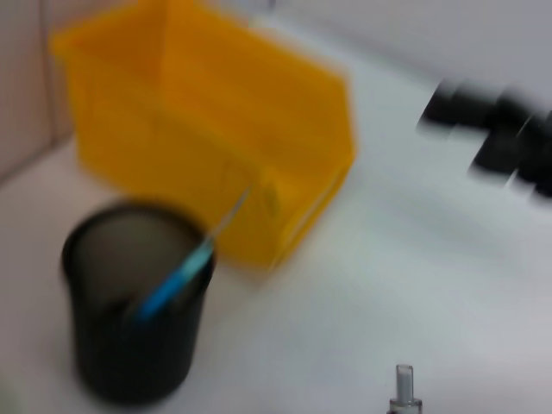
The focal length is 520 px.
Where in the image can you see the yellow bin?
(216,129)

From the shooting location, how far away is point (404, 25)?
0.67 meters

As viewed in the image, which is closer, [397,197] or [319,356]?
[319,356]

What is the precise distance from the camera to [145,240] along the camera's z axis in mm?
340

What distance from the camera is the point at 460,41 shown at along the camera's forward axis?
65.5 centimetres

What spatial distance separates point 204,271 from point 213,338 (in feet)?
0.34

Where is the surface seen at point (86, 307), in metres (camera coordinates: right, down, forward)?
(-0.099, 0.053, 0.287)

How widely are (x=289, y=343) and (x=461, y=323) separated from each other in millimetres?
161

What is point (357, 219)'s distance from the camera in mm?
527

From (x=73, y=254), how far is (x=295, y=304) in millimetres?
194

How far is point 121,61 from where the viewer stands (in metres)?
0.47

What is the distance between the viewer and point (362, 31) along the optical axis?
2.300 ft

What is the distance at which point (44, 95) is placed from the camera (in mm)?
437

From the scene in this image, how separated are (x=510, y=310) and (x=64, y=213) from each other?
1.334ft

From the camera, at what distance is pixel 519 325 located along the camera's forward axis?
0.47 m

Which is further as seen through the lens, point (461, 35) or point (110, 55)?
point (461, 35)

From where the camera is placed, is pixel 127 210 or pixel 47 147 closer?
pixel 127 210

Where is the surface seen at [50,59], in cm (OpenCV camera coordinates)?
(-17.5, -12.0, 42.3)
